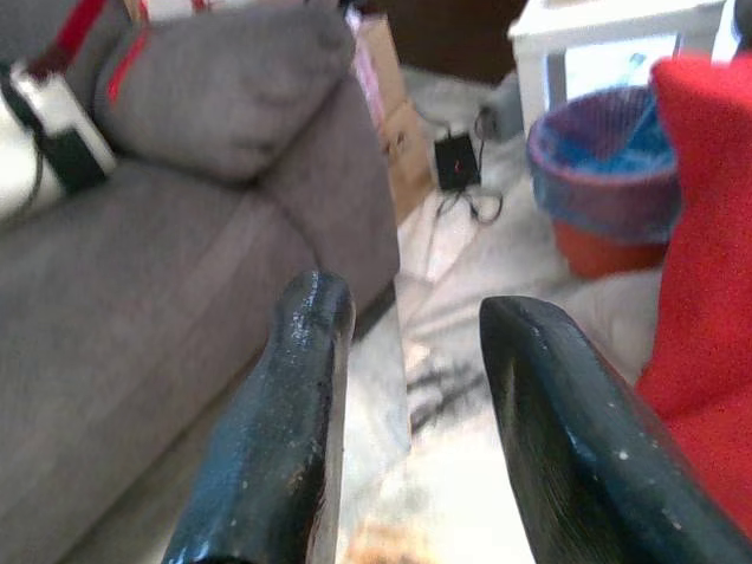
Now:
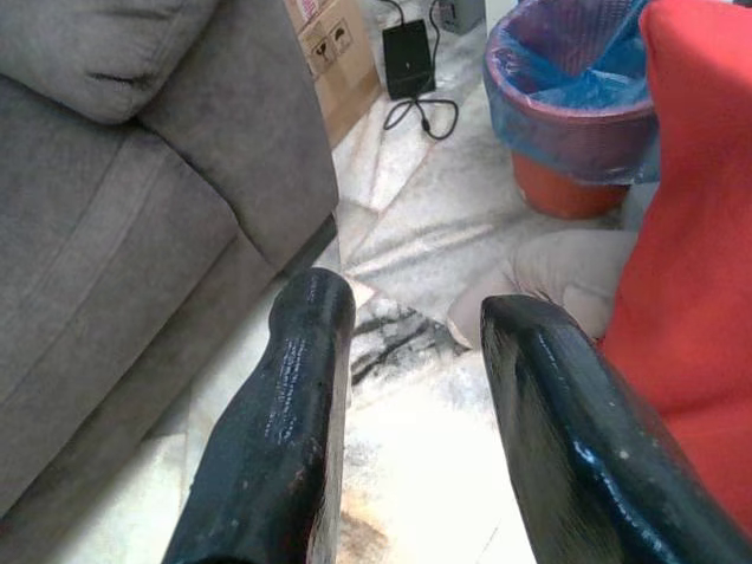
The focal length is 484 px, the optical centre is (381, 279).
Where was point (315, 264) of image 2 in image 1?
[376, 327]
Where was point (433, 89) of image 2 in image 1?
[479, 185]
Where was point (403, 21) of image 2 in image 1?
[450, 136]
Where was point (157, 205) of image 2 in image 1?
[263, 246]
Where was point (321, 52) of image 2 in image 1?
[385, 152]
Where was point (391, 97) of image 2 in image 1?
[442, 192]
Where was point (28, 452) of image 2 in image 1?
[132, 455]
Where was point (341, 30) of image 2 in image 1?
[401, 137]
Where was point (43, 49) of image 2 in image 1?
[201, 126]
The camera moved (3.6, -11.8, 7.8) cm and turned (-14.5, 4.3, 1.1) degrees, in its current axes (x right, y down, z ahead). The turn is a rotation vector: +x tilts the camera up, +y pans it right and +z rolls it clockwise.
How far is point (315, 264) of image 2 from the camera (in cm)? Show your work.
Same point in image 1: (376, 327)
Lens distortion: small
Corrected for the turn = (376, 327) rotated by (14.5, -4.3, -1.1) degrees = (339, 204)
Disparity in y = 204 - 264 = -60 px
Pixels from centre = 204 - 279 = -75 px
Depth = (focal length × move down - pixels from centre × move ahead) / disparity = (484 × (-11.8) - (-75) × 7.8) / (-60) = (-5711.2 - (-585)) / (-60) = -5126.2 / (-60) = 85.4 cm
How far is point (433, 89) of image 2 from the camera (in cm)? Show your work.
Same point in image 1: (479, 185)
Lens distortion: small
Corrected for the turn = (479, 185) rotated by (14.5, -4.3, -1.1) degrees = (445, 49)
Disparity in y = 49 - 89 = -40 px
Pixels from centre = 49 - 279 = -230 px
Depth = (focal length × move down - pixels from centre × move ahead) / disparity = (484 × (-11.8) - (-230) × 7.8) / (-40) = (-5711.2 - (-1794)) / (-40) = -3917.2 / (-40) = 97.9 cm
